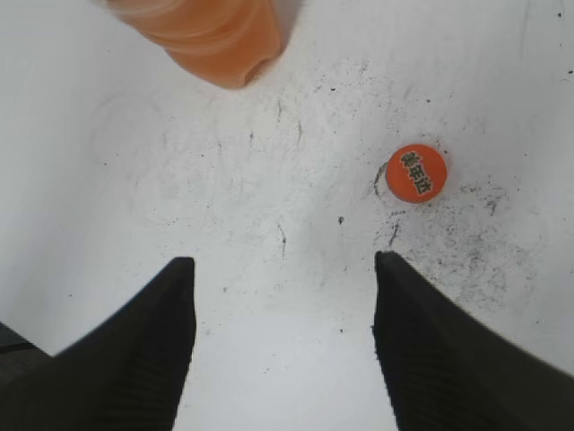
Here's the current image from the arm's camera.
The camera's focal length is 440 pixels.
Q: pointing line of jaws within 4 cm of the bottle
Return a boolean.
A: false
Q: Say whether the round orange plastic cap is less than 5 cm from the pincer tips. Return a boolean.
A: false
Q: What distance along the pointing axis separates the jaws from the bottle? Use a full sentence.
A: The gripper's remaining advance to be level with the bottle is 8.1 cm.
